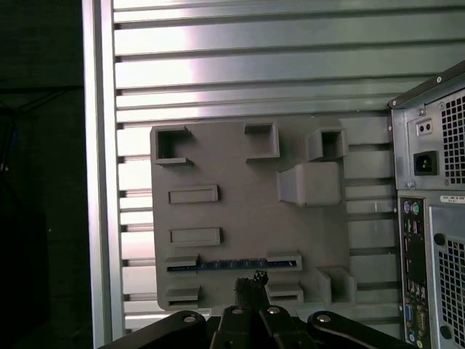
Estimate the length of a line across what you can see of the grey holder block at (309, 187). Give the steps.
Actual span ≈ 2.8 cm
Edge pixels: (308, 163), (310, 205)
Span in pixels = √((310 - 308)² + (205 - 163)²) = 42 px
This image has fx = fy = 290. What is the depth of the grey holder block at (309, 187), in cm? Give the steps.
Depth = focal length × actual span / span in pixels = 290 × 2.8 / 42 = 19.3 cm
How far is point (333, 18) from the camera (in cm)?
33.7
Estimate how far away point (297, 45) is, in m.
0.336
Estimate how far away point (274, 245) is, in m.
0.322
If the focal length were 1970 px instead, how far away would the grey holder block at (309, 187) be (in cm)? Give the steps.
Depth = focal length × actual span / span in pixels = 1970 × 2.8 / 42 = 131.3 cm
